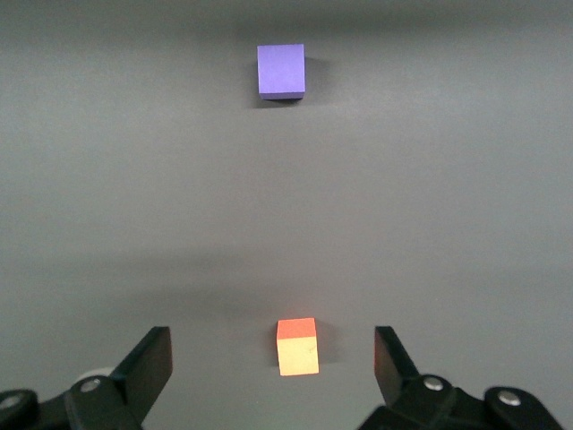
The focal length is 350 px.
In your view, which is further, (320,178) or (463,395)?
(320,178)

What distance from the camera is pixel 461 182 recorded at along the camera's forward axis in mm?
538

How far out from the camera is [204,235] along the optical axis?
557mm

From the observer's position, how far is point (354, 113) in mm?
522

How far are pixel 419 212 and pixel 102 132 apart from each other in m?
0.51

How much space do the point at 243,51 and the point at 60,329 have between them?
551mm

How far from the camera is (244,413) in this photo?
0.61 metres

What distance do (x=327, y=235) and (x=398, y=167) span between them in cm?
15.2

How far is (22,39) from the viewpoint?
50.9cm

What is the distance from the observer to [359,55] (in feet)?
1.67

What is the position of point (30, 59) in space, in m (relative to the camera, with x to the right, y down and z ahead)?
(-0.385, -0.234, 0.513)

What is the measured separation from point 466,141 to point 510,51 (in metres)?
0.14

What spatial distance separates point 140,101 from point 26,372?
512 millimetres

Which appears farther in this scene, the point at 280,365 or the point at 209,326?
the point at 209,326

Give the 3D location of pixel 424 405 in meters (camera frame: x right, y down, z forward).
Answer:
(0.038, 0.053, 0.096)

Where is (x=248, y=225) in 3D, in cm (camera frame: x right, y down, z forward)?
(-6.4, 1.4, 55.4)

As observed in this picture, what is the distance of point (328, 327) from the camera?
58.2 cm

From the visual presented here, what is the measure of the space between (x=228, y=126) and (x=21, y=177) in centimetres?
34.1

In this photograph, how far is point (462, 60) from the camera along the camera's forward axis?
0.51 meters

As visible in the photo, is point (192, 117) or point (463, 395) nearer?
point (463, 395)

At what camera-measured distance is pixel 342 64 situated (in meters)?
0.51
